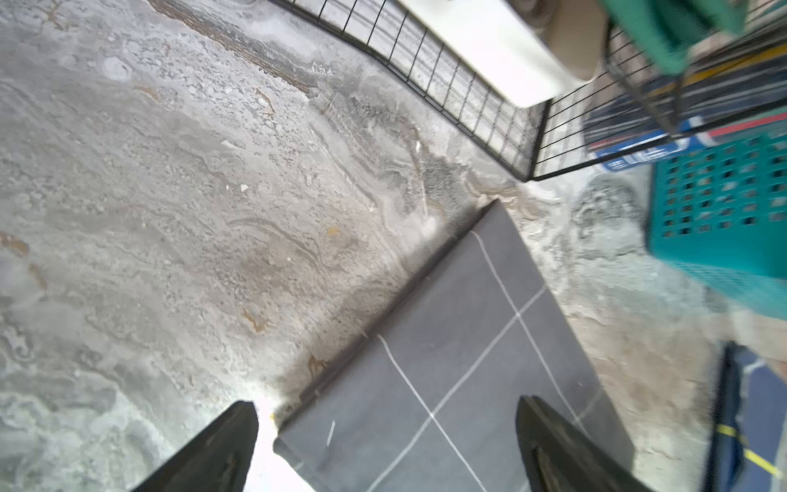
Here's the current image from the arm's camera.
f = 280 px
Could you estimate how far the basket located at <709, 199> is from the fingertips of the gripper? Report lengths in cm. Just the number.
32.8

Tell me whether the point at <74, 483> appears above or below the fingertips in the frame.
below

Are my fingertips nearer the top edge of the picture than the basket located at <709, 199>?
no

